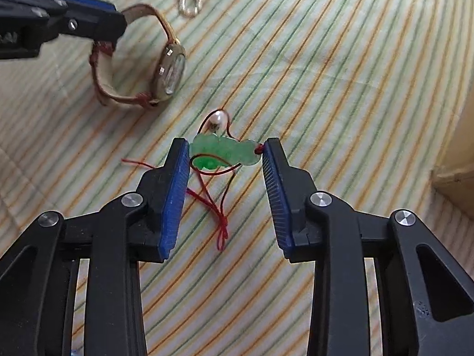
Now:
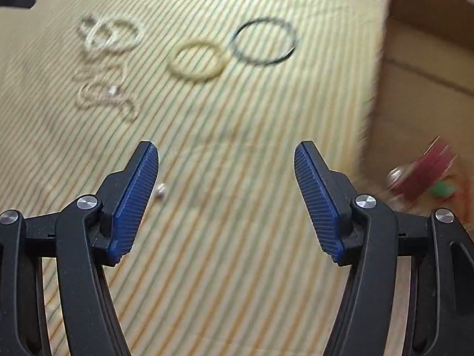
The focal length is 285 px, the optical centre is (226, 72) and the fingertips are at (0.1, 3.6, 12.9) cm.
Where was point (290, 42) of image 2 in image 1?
out of view
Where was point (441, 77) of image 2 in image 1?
out of view
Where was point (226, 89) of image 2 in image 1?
out of view
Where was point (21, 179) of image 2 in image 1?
[33, 82]
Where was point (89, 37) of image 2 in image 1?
out of view
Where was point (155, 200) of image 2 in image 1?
[210, 128]
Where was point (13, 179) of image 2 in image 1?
[22, 81]
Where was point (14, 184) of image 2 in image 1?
[24, 88]
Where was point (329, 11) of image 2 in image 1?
out of view
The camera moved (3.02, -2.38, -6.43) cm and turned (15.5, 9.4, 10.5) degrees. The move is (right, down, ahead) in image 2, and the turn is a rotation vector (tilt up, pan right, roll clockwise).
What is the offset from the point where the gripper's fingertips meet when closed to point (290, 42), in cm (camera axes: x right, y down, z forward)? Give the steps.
Match in image 1: out of view, so can't triangulate
Depth by eye ≈ 30.1 cm
Right of the camera ≈ 6.9 cm
Down from the camera ≈ -3.3 cm
Offset = (right, down, depth) − fingertips = (6.9, -3.3, 30.1) − (0.1, 3.6, 12.9) = (6.8, -6.9, 17.2) cm
Would the fingertips close on that exact spot? no
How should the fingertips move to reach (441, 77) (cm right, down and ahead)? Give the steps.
Match in image 1: out of view, so can't triangulate
Depth by eye ≈ 24.6 cm
Right of the camera ≈ 23.4 cm
Down from the camera ≈ 0.5 cm
Offset = (right, down, depth) − fingertips = (23.4, 0.5, 24.6) − (0.1, 3.6, 12.9) = (23.3, -3.1, 11.7) cm
Would the fingertips close on that exact spot? no
